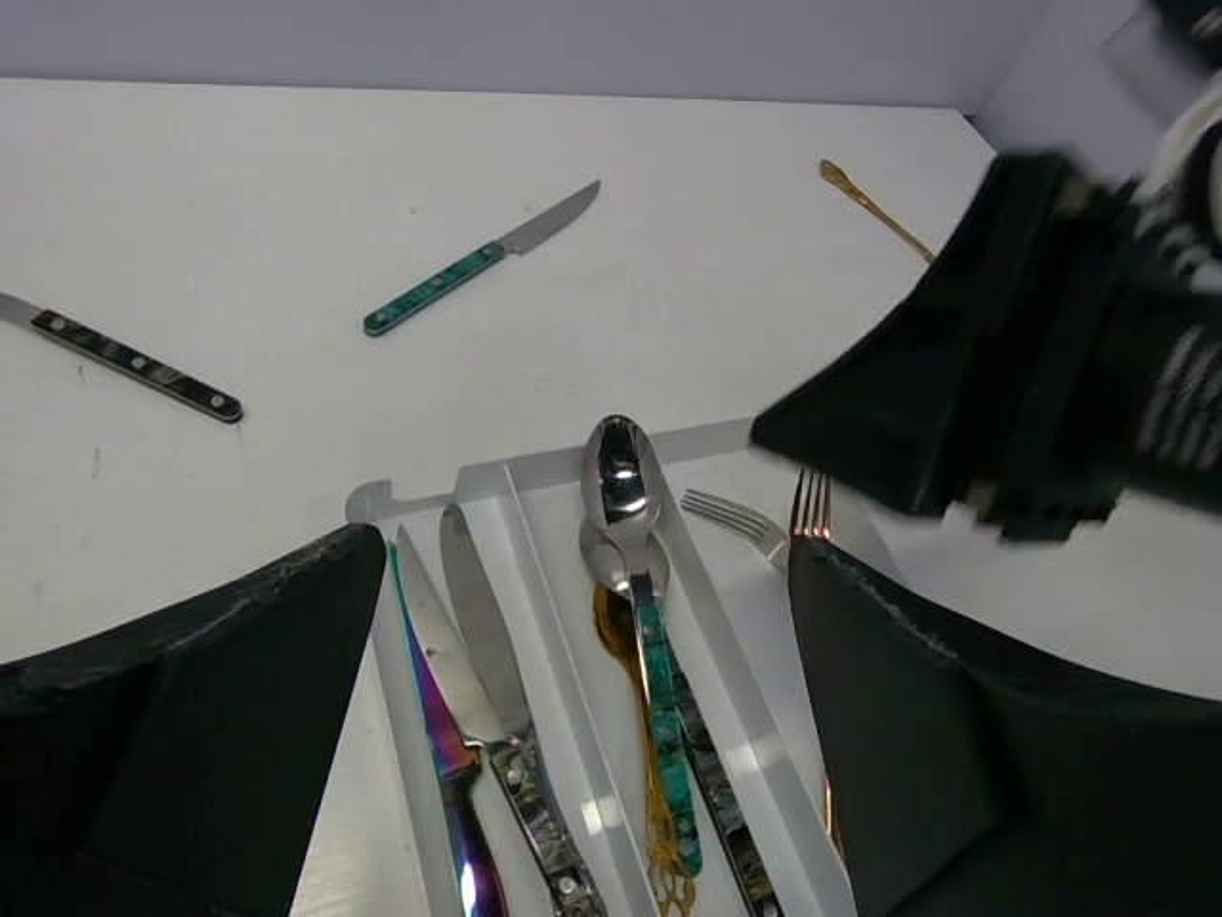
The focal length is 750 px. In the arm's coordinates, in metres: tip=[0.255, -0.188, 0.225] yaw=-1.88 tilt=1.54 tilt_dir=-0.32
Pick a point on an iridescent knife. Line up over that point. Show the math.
Iridescent knife: at (443, 738)
Where the gripper would land: (468, 797)
Gap right in the picture ≈ -0.013 m
Gap up in the picture ≈ 0.022 m
Picture right, in the arm's axes = (cos(yaw), sin(yaw)) = (cos(-1.88), sin(-1.88)) = (-0.304, -0.953)
Picture up, in the arm's axes = (-sin(yaw), cos(yaw)) = (0.953, -0.304)
Move = gap right × picture right + gap up × picture up = -0.013 × (-0.304, -0.953) + 0.022 × (0.953, -0.304) = (0.025, 0.006) m
Target = tip + move = (0.255, -0.188) + (0.025, 0.006) = (0.280, -0.182) m
Distance to move = √(0.025² + 0.006²) = 0.026 m
Lined up already (within 0.02 m)? 0.026 ≥ 0.02, so no
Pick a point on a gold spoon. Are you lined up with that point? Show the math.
Gold spoon: at (657, 805)
Where the gripper would land: (468, 797)
Gap right in the picture ≈ 0.079 m
Gap up in the picture ≈ 0.001 m
Picture right, in the arm's axes = (cos(yaw), sin(yaw)) = (cos(-1.88), sin(-1.88)) = (-0.304, -0.953)
Picture up, in the arm's axes = (-sin(yaw), cos(yaw)) = (0.953, -0.304)
Move = gap right × picture right + gap up × picture up = 0.079 × (-0.304, -0.953) + 0.001 × (0.953, -0.304) = (-0.023, -0.076) m
Target = tip + move = (0.255, -0.188) + (-0.023, -0.076) = (0.232, -0.264) m
Distance to move = √((-0.023)² + (-0.076)²) = 0.079 m
Lined up (within 0.02 m)? 0.079 ≥ 0.02, so no
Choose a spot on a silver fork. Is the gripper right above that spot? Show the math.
Silver fork: at (737, 520)
Where the gripper would land: (468, 797)
Gap right in the picture ≈ 0.130 m
Gap up in the picture ≈ 0.154 m
Picture right, in the arm's axes = (cos(yaw), sin(yaw)) = (cos(-1.88), sin(-1.88)) = (-0.304, -0.953)
Picture up, in the arm's axes = (-sin(yaw), cos(yaw)) = (0.953, -0.304)
Move = gap right × picture right + gap up × picture up = 0.130 × (-0.304, -0.953) + 0.154 × (0.953, -0.304) = (0.107, -0.171) m
Target = tip + move = (0.255, -0.188) + (0.107, -0.171) = (0.362, -0.359) m
Distance to move = √(0.107² + (-0.171)²) = 0.202 m
Lined up (within 0.02 m)? 0.202 ≥ 0.02, so no
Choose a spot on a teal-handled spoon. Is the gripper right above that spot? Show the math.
Teal-handled spoon: at (652, 631)
Where the gripper would land: (468, 797)
Gap right in the picture ≈ 0.074 m
Gap up in the picture ≈ 0.074 m
Picture right, in the arm's axes = (cos(yaw), sin(yaw)) = (cos(-1.88), sin(-1.88)) = (-0.304, -0.953)
Picture up, in the arm's axes = (-sin(yaw), cos(yaw)) = (0.953, -0.304)
Move = gap right × picture right + gap up × picture up = 0.074 × (-0.304, -0.953) + 0.074 × (0.953, -0.304) = (0.048, -0.093) m
Target = tip + move = (0.255, -0.188) + (0.048, -0.093) = (0.303, -0.281) m
Distance to move = √(0.048² + (-0.093)²) = 0.105 m
Lined up (within 0.02 m)? 0.105 ≥ 0.02, so no
